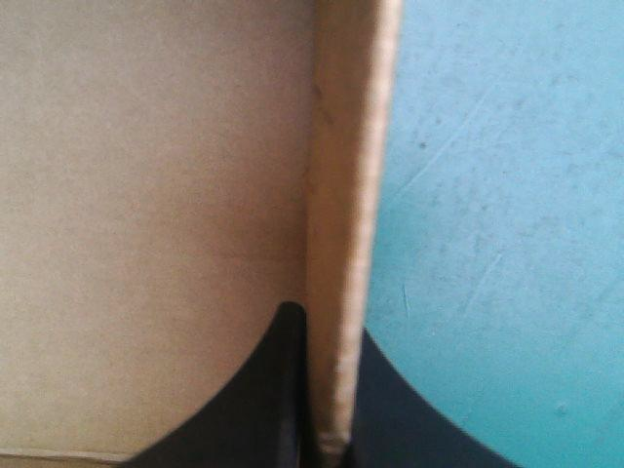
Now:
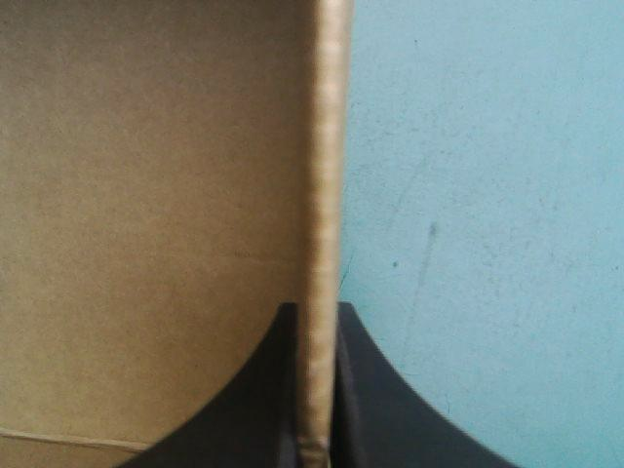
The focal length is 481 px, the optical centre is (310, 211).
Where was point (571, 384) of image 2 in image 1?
out of view
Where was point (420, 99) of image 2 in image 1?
out of view
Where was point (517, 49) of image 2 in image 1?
out of view
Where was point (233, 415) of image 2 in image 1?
on the gripper
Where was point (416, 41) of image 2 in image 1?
out of view
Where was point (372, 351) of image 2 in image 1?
on the gripper
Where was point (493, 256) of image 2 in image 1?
out of view
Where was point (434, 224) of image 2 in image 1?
out of view
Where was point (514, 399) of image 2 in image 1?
out of view
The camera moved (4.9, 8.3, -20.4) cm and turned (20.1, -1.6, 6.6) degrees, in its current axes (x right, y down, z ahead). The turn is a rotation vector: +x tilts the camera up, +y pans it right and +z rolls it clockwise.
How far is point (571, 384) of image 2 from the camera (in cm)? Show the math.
In image 1: out of view, so can't triangulate
Depth ≈ 33.5 cm
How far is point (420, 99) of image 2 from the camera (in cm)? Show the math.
In image 1: out of view, so can't triangulate
Depth ≈ 36.3 cm
